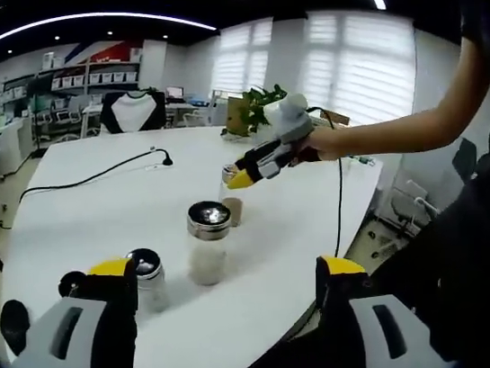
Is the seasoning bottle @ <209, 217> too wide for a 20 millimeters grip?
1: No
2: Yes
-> 2
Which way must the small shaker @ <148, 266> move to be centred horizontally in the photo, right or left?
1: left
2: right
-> 2
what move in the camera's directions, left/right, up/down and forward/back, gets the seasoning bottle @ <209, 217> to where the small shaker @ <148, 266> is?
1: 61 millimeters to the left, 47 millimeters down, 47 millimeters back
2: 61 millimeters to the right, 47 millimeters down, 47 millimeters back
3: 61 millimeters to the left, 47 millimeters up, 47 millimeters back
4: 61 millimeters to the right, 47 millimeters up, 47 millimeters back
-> 1
